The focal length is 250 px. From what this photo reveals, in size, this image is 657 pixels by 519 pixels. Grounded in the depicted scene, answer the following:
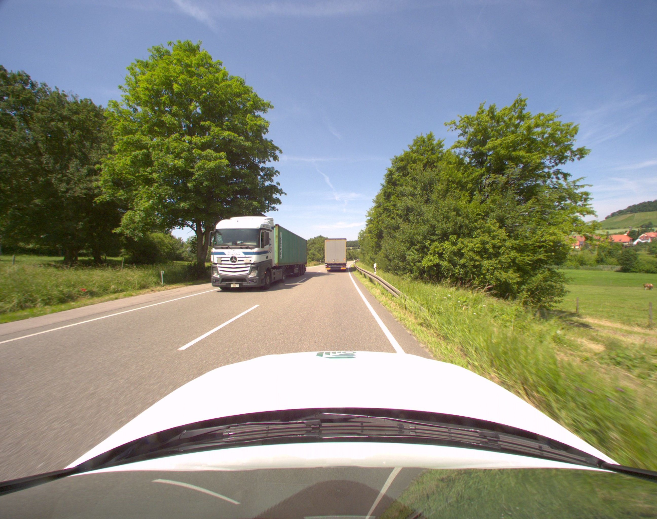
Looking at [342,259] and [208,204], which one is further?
[342,259]

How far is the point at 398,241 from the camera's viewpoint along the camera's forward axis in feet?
51.1

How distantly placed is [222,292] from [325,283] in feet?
19.8

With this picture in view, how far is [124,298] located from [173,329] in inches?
319

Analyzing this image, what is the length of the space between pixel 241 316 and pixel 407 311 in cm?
447

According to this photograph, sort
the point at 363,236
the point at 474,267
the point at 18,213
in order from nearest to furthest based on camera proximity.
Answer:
1. the point at 474,267
2. the point at 18,213
3. the point at 363,236

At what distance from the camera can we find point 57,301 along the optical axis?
10803 mm

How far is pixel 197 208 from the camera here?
18949 millimetres

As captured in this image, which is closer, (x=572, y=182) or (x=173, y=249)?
(x=572, y=182)

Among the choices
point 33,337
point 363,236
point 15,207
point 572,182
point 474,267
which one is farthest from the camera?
point 363,236

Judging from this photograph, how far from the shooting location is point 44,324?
20.0ft

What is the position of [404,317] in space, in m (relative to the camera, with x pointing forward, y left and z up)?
(6.05, -1.76, -1.45)

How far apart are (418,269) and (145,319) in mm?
11722

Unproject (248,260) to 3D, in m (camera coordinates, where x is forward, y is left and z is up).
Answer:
(12.81, 4.43, -0.14)

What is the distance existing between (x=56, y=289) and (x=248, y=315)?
11045mm

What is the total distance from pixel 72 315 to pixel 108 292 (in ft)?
26.7

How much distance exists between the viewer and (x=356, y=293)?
10.8 meters

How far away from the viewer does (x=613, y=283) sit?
64.9 m

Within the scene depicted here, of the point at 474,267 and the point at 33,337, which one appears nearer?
the point at 33,337

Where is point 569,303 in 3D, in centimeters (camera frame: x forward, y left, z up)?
(2257, -2172, -413)

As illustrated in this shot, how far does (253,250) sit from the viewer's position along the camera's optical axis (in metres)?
12.8

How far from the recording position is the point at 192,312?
7317mm

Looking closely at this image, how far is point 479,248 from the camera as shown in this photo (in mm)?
10602
